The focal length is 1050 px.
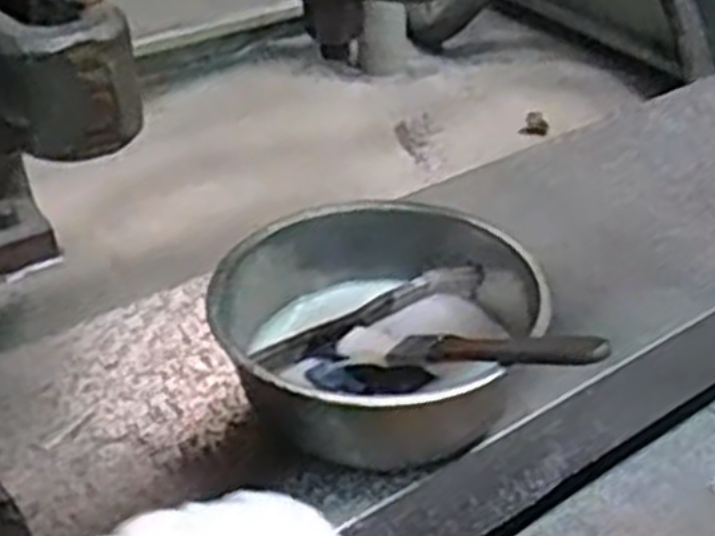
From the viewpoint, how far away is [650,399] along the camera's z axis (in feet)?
2.396

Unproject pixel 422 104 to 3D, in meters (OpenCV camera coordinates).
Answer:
(0.077, -0.189, 1.229)

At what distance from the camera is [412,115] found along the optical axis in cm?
121.0

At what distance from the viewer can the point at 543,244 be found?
780 millimetres

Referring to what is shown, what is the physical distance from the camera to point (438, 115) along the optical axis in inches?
47.68

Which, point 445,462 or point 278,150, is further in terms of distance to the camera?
point 278,150

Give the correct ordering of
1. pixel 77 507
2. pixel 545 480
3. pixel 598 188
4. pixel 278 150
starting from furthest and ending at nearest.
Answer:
pixel 278 150
pixel 598 188
pixel 545 480
pixel 77 507

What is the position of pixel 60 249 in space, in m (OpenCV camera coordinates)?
(-0.263, -0.015, 0.987)

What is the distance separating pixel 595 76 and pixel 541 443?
74.7 centimetres

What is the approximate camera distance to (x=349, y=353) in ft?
2.030

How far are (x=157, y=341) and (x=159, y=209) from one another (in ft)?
1.273

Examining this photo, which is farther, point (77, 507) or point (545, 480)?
point (545, 480)

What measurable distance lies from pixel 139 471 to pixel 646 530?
297mm

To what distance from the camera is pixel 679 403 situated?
763mm

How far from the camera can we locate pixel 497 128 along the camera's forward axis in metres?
1.183

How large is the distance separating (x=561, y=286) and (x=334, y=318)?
19.3cm

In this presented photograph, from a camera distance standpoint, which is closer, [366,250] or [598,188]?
[366,250]

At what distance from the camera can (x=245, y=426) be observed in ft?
2.034

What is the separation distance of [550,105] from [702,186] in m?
0.404

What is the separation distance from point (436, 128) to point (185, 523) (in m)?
0.859

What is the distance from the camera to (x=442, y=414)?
558 millimetres

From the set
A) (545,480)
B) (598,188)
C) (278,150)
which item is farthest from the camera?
(278,150)

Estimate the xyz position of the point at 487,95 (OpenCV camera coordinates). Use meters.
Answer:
(0.155, -0.204, 1.243)
